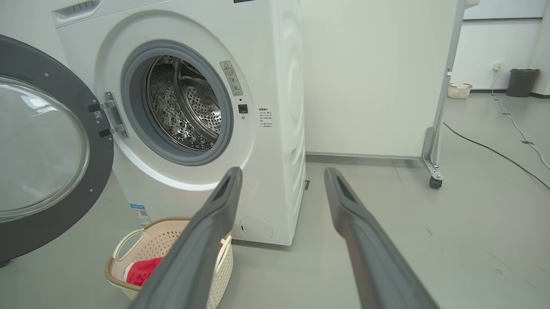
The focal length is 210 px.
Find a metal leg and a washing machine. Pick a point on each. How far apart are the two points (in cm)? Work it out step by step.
Metal leg: pixel (436, 179), depth ≈ 89.4 cm
Washing machine: pixel (209, 99), depth ≈ 88.5 cm
Difference across the image ≈ 102.0 cm
Depth difference = 89.4 − 88.5 = 0.9 cm
Straight-line distance = √(difference across the image² + depth difference²) = √(102.0² + 0.9²) = 102.0 cm
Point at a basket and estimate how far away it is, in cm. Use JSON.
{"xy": [161, 233], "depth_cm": 64.6}
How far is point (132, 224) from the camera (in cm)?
86.4
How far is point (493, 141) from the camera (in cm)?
128.0
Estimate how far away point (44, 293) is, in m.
0.598
